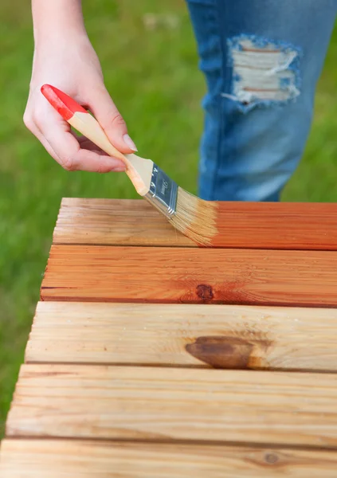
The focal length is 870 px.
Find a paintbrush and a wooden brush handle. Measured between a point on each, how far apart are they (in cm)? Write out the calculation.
Paintbrush: pixel (144, 175), depth: about 74.7 cm
Wooden brush handle: pixel (99, 137), depth: about 74.4 cm
Offset in the image plane: about 5.0 cm
Depth offset = 74.7 - 74.4 = 0.3 cm
Total distance = sqrt(offset in the image plane^2 + depth offset^2) = sqrt(5.0^2 + 0.3^2) = 5.0 cm
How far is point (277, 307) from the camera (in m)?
0.693
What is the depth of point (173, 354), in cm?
65.6
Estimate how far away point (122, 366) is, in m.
0.647
